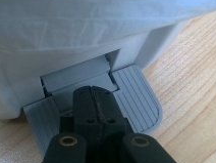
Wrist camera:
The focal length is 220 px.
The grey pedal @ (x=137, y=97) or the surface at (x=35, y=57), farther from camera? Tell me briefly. I think the grey pedal @ (x=137, y=97).
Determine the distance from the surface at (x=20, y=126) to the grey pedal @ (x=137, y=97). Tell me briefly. Just about 64 mm.
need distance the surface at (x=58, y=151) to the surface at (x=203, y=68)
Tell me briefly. Somewhere around 119 mm.
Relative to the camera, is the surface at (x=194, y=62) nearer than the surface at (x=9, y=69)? no
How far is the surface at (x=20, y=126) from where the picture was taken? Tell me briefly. Approximately 115 mm.
